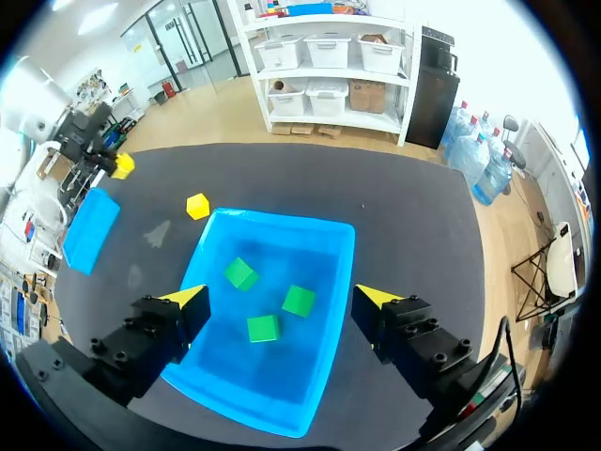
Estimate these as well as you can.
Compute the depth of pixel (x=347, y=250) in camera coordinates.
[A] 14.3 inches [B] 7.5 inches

B

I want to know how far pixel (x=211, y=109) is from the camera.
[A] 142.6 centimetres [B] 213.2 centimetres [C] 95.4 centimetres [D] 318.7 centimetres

B

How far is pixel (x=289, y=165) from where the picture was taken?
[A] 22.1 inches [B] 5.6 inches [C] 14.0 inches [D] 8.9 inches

C

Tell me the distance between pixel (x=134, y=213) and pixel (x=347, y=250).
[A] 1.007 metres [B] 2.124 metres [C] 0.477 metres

C

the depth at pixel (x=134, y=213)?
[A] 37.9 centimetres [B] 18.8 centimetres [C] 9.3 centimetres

A

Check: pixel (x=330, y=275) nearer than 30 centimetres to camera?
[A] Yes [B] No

A

